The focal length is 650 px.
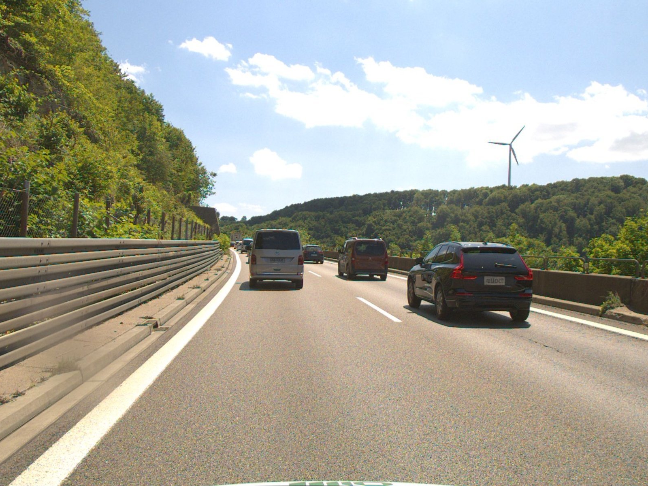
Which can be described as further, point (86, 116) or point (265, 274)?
point (86, 116)

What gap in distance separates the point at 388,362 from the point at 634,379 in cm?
294

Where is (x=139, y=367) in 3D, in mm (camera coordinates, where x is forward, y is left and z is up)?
(7916, 2253, -1446)

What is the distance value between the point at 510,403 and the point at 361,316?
7.75 meters

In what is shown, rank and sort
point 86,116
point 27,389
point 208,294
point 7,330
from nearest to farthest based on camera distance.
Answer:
1. point 27,389
2. point 7,330
3. point 208,294
4. point 86,116

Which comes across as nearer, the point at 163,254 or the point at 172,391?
the point at 172,391

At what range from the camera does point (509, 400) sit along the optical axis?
6622mm

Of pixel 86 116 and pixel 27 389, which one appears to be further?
pixel 86 116

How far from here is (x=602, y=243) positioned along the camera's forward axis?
2712 centimetres

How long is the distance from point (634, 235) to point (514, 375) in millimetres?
20529

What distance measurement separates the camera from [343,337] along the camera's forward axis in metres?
10.9

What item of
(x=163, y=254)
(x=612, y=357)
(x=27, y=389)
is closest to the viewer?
(x=27, y=389)

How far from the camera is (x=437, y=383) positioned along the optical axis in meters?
7.32

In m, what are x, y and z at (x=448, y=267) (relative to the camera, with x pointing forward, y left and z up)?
(12.95, -2.45, -0.45)

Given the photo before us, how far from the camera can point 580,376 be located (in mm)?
8013

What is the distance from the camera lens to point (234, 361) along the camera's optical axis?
28.1 feet

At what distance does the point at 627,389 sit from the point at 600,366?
55.1 inches

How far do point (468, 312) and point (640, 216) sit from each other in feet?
50.8

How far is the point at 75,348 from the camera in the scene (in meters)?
8.47

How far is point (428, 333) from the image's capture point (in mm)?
11656

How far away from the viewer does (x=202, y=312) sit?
14.4 m

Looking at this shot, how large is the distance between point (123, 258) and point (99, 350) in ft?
11.8

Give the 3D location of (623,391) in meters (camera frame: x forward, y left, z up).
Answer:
(7.21, -3.25, -1.54)
